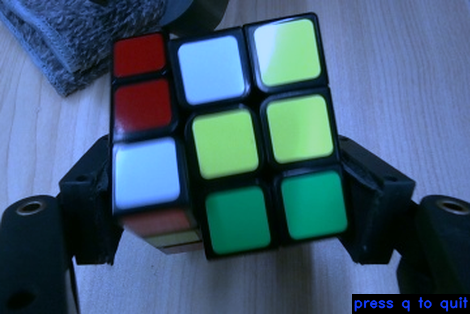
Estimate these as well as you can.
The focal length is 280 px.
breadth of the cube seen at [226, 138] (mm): 13
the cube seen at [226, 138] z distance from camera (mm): 63
